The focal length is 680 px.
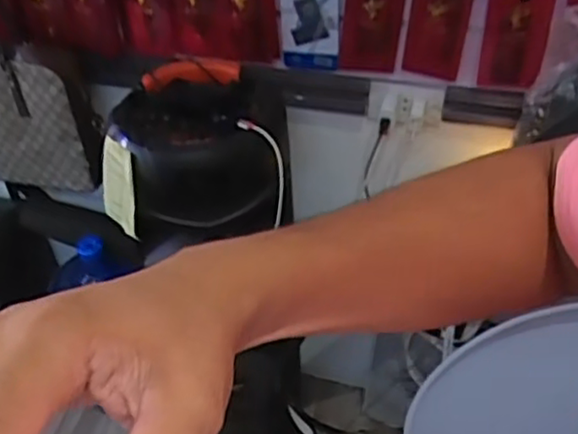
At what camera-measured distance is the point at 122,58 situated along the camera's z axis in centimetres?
110.7

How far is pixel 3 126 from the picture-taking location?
45.27 inches

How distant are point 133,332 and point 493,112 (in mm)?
960

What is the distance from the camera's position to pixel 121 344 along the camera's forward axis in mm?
212

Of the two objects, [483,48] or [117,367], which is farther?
[483,48]

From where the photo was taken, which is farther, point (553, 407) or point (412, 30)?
point (553, 407)

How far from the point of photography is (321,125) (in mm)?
1185

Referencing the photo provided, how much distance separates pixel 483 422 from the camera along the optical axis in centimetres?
118.7

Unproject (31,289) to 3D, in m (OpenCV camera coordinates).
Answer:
(-0.566, 0.160, 1.443)

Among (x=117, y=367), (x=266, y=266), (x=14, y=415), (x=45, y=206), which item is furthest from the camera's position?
(x=45, y=206)

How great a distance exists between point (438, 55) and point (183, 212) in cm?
44.0

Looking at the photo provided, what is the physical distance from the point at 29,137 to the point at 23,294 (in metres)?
0.426

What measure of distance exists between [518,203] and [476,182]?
24 mm

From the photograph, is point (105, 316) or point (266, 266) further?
point (266, 266)

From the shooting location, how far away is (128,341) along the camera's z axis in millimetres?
214

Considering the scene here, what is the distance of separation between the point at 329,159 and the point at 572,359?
21.21 inches

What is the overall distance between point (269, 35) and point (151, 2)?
181 mm

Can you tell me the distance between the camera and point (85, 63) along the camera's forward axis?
1.122 meters

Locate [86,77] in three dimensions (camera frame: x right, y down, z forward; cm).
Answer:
(-34.6, -23.6, 115.5)

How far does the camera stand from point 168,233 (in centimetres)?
98.5

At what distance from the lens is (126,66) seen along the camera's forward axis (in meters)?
1.119

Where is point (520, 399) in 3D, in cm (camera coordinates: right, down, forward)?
(39.5, 31.5, 116.9)

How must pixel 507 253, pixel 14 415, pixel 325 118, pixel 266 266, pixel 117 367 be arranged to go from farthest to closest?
pixel 325 118 > pixel 507 253 > pixel 266 266 > pixel 117 367 > pixel 14 415
